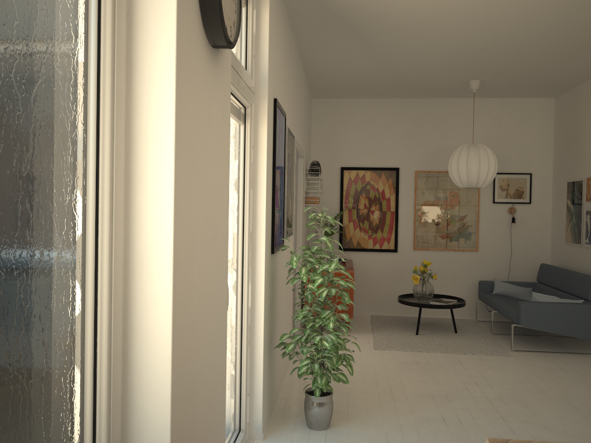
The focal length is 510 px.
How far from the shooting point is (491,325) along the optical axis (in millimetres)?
5845

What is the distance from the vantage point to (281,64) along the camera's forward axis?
3630 mm

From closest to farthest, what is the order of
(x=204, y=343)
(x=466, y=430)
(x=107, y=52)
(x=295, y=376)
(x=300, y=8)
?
(x=107, y=52) < (x=204, y=343) < (x=466, y=430) < (x=300, y=8) < (x=295, y=376)

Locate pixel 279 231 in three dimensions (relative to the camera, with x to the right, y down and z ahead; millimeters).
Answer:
(-114, 96, 3550)

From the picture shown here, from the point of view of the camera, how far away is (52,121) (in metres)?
1.12

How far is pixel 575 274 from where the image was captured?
546 cm

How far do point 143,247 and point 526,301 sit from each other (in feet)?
15.1

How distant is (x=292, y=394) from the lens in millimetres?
3842

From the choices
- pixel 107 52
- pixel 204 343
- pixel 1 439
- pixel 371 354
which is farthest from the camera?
pixel 371 354

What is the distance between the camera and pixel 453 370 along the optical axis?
14.8 ft

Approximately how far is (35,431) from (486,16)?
13.2 feet

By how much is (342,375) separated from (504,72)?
3.94 m

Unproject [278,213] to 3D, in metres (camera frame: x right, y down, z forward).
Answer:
(-0.12, -0.03, 3.50)

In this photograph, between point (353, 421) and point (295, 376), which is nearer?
point (353, 421)

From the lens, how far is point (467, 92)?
6.40m

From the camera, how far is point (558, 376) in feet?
14.4

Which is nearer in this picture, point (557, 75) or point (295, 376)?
point (295, 376)

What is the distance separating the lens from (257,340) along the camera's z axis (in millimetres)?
3069

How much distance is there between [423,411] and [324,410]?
808mm

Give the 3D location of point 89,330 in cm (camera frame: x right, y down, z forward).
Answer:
(-53, 29, 131)

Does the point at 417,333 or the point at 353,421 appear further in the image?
the point at 417,333

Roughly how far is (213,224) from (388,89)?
5.02 metres

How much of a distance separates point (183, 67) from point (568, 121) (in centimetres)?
604
